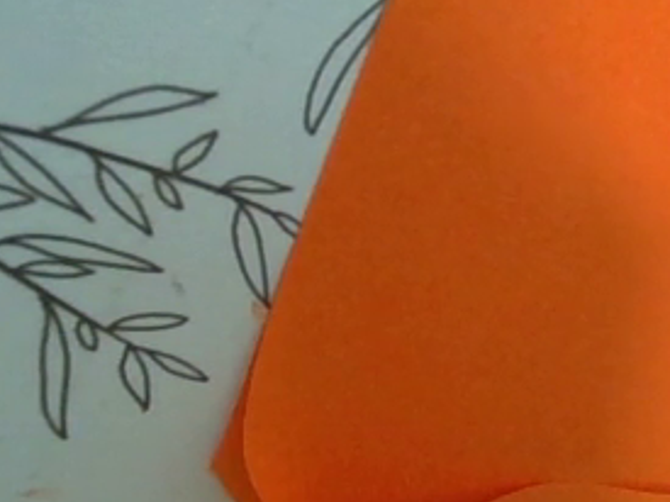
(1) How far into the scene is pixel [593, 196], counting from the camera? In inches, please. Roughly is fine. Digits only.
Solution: 3
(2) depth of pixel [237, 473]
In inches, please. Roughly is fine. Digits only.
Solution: 3
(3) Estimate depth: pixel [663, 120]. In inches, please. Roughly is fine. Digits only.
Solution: 3
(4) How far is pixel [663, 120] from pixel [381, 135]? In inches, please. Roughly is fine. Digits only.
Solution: 1
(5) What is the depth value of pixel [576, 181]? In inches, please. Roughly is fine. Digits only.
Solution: 3
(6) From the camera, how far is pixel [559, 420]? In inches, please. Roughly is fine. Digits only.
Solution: 3
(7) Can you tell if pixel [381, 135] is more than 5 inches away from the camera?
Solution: no
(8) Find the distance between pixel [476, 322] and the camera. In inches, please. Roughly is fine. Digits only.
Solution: 3
